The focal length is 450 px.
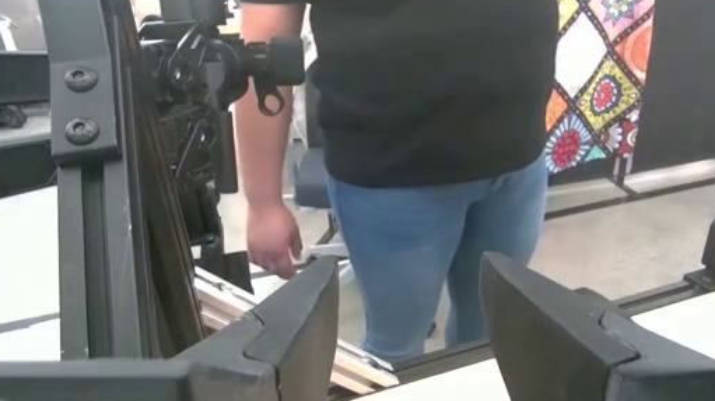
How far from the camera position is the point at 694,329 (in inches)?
12.61

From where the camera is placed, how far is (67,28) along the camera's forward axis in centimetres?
16.4

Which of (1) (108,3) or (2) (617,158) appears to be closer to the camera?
(1) (108,3)

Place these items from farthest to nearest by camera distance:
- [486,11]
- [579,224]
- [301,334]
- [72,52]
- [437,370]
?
[579,224] → [486,11] → [437,370] → [72,52] → [301,334]

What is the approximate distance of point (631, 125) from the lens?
2118 mm

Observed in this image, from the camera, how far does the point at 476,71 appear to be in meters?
0.552

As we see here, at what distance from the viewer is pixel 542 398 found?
7.7 cm

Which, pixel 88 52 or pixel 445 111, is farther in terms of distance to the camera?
pixel 445 111

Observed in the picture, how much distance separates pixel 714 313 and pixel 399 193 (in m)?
0.371

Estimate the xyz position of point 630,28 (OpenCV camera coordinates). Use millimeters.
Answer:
(1207, -761, 1944)

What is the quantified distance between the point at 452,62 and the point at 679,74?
6.937 feet

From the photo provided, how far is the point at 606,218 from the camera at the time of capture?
1.989m

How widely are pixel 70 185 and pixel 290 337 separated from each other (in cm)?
13.3

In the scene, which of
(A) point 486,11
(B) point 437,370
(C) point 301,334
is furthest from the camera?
(A) point 486,11

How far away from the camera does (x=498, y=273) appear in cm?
9.4

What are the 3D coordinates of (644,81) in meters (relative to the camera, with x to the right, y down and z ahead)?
(1.332, -0.552, 2.046)

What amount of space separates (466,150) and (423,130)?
6.8 centimetres

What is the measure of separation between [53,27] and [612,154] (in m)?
2.406

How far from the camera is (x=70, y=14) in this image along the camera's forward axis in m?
0.164

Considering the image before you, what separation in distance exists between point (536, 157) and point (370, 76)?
0.946 ft

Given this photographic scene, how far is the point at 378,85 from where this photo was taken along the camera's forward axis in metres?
0.555

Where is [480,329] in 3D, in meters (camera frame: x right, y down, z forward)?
(0.229, 0.238, 0.839)

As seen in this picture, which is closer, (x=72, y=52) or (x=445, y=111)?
(x=72, y=52)
